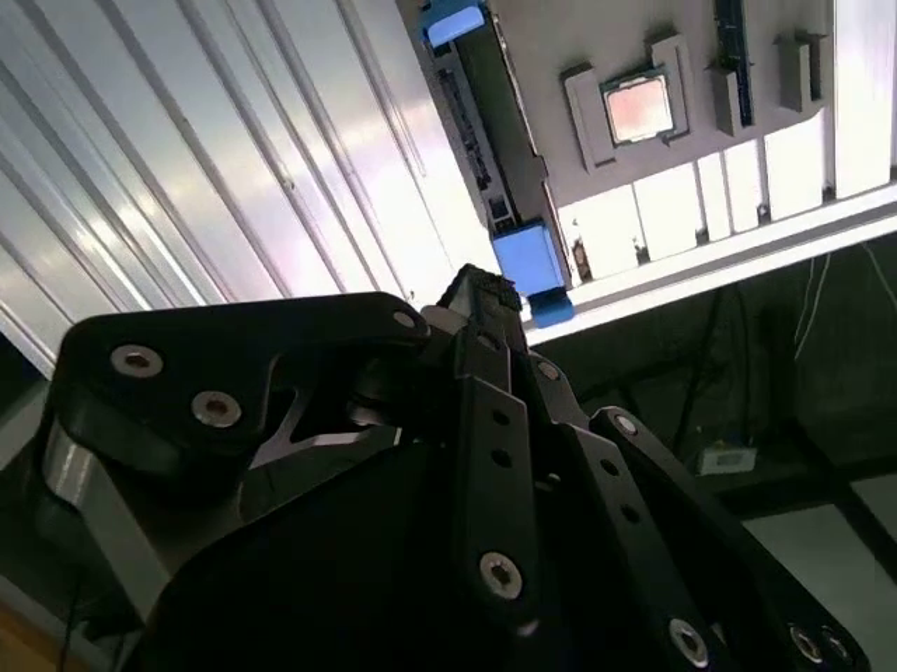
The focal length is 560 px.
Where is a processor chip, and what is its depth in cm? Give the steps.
Location: (637, 104)
Opposite edges: (632, 79), (646, 139)
Apparent size = sqrt((646 - 632)^2 + (139 - 79)^2) = 62 px
True size ≈ 3.4 cm
Depth = focal length * true size / apparent size = 560 * 3.4 / 62 = 30.7 cm
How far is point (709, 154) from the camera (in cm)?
33.6
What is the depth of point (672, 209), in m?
0.356
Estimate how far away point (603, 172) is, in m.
0.334
